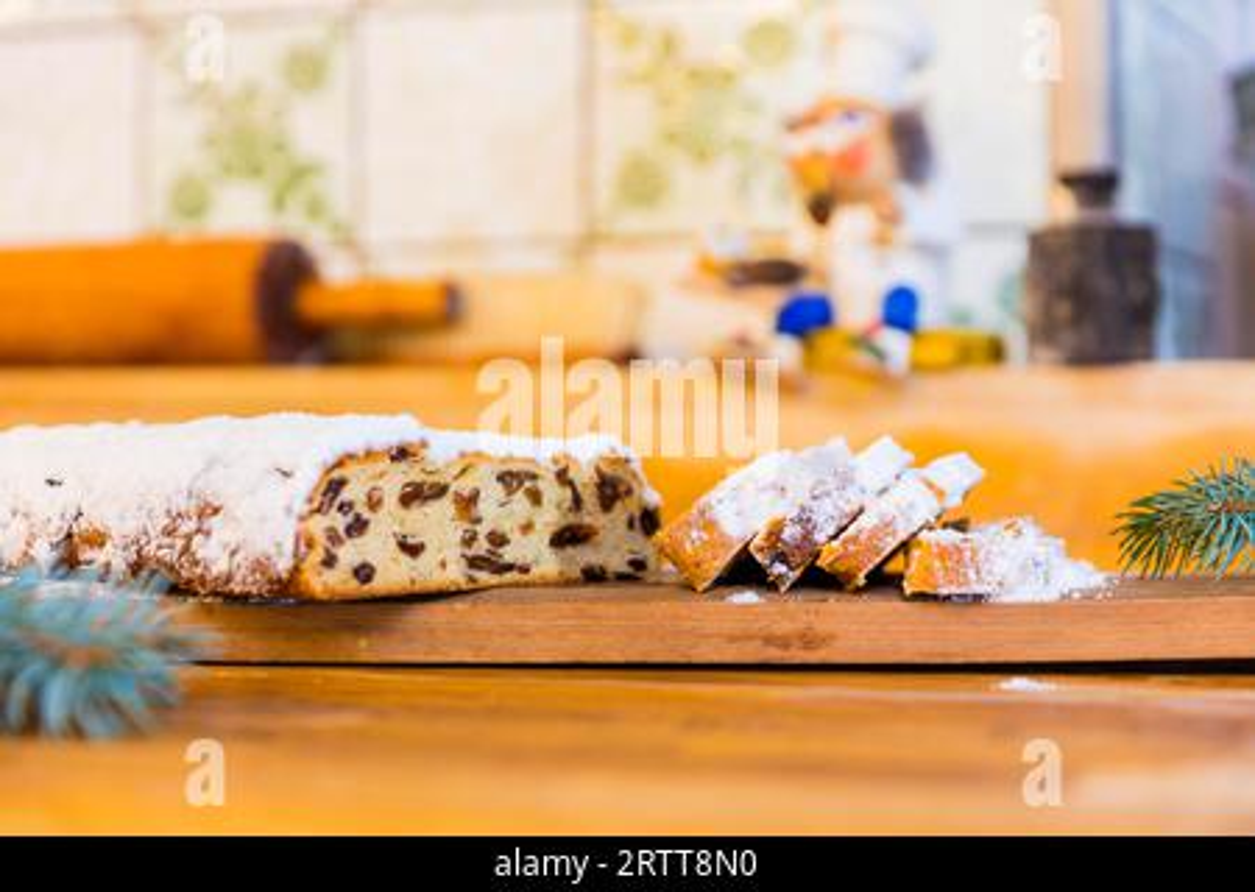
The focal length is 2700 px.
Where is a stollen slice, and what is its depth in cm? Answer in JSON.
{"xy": [746, 508], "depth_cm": 97.0}
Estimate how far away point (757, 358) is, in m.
1.347
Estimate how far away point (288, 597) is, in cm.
97.7
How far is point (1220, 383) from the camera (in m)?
1.280
